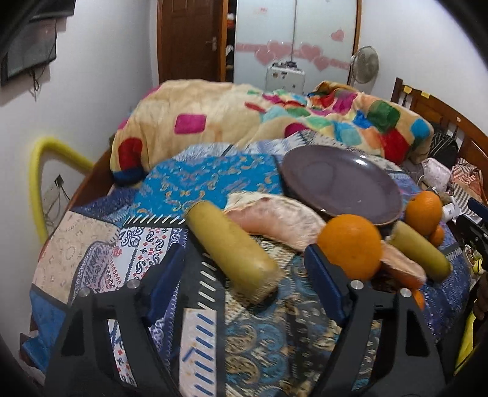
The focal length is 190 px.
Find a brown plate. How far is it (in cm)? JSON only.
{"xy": [336, 181], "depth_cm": 25.3}
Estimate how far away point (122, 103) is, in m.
1.395
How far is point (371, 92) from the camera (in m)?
1.415
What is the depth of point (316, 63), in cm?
156.6
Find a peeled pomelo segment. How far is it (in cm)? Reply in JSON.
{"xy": [280, 218], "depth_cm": 18.4}
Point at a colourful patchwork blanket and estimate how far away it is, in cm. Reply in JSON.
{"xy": [185, 113], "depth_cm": 50.8}
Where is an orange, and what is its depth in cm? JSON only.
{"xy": [349, 240], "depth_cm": 12.2}
